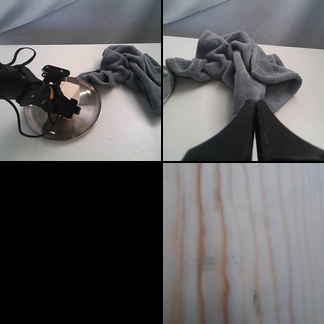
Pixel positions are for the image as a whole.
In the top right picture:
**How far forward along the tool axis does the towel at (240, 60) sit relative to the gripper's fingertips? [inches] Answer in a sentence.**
The forward distance from the fingertips along the gripper's axis to the towel at (240, 60) is 7.7 in.

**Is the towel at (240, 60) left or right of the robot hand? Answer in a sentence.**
In the photo, the towel at (240, 60) is found to the left of the gripper.

